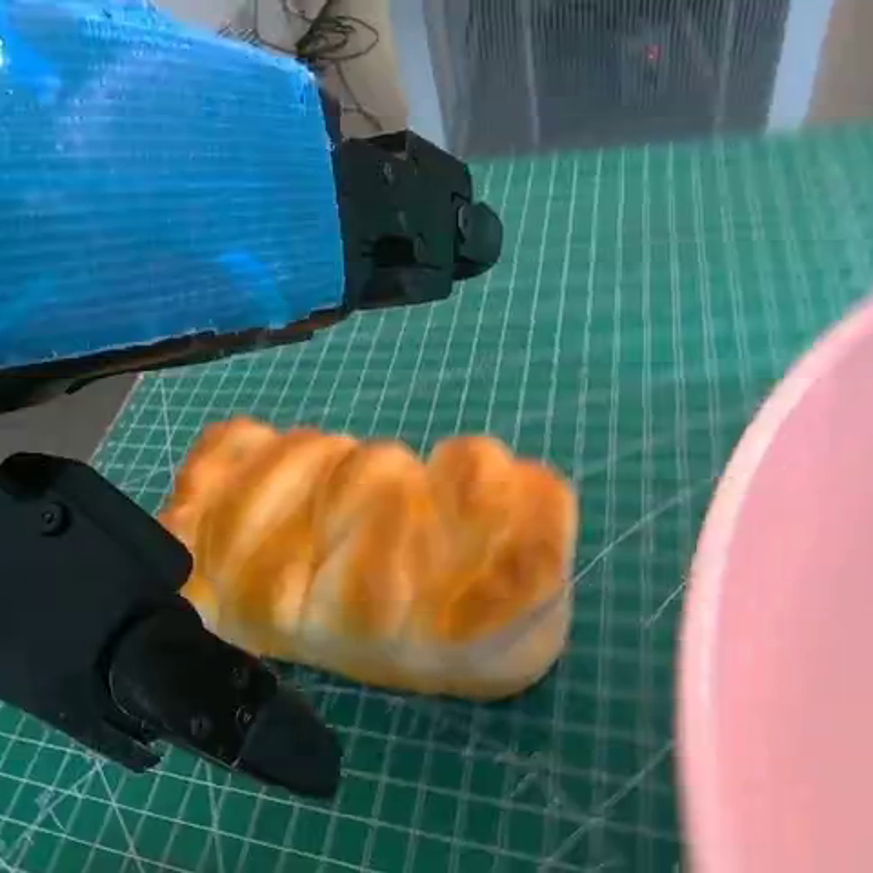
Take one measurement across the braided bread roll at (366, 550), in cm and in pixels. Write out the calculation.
Real size ~ 5.8 cm
Edges: (357, 678), (375, 443)
Size in the image = sqrt((375 - 357)**2 + (678 - 443)**2) = 236 px
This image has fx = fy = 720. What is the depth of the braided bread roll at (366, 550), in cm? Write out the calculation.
Distance = focal length * real size / size in the image = 720 * 5.8 / 236 = 17.7 cm
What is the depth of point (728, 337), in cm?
23.0
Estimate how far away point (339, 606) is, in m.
0.162
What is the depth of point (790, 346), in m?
0.221
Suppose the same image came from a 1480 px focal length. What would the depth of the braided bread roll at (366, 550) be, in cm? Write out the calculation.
Distance = focal length * real size / size in the image = 1480 * 5.8 / 236 = 36.4 cm
